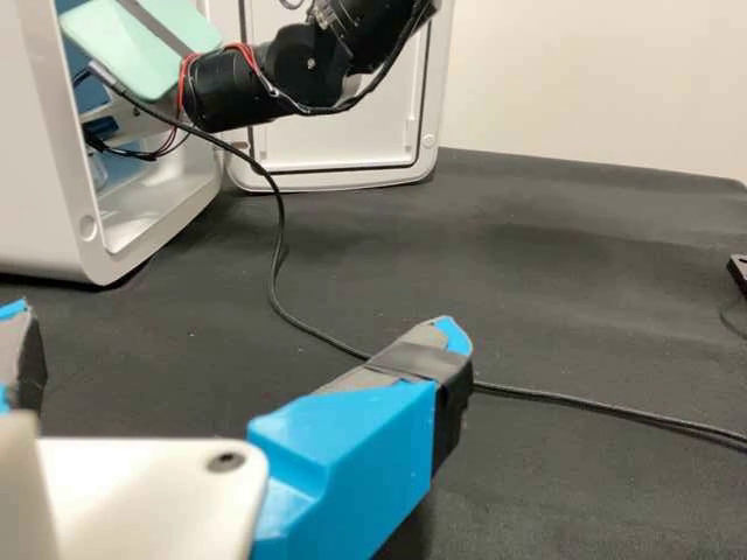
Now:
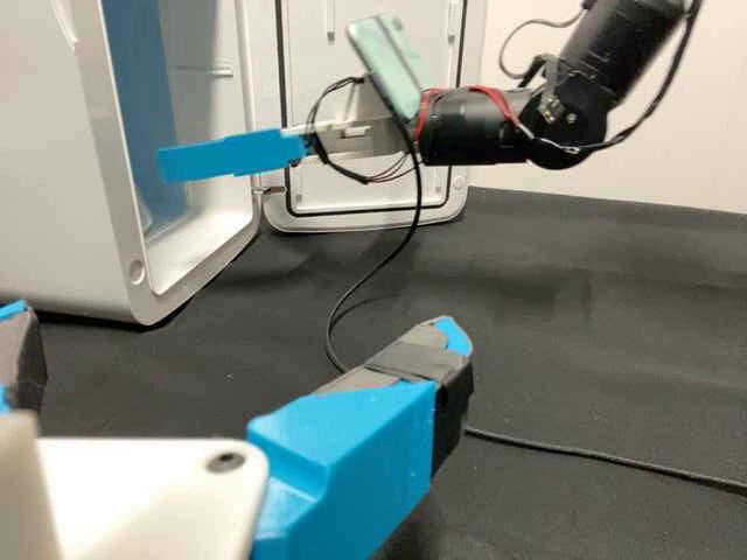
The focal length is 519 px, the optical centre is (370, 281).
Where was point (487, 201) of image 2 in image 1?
[457, 161]
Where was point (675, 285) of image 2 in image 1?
[638, 243]
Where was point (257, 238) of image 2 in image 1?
[219, 197]
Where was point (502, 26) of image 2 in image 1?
out of view
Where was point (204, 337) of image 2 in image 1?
[165, 297]
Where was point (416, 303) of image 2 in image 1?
[385, 263]
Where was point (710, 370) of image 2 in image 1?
[672, 322]
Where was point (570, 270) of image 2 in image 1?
[537, 229]
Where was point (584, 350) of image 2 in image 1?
[551, 305]
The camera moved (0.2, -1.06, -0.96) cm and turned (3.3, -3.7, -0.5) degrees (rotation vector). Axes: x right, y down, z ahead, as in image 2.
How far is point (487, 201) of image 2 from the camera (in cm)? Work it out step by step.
Match in image 1: (457, 161)
Lens distortion: small
Without the rotation = (457, 161) rotated by (-3.3, 3.7, 0.5) degrees = (492, 192)
Parallax in y = 192 - 201 = -9 px, too small to triangulate
Estimated depth ≈ 78.6 cm
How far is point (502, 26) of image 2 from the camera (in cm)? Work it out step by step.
Match in image 1: out of view, so can't triangulate
Estimated depth ≈ 74.3 cm
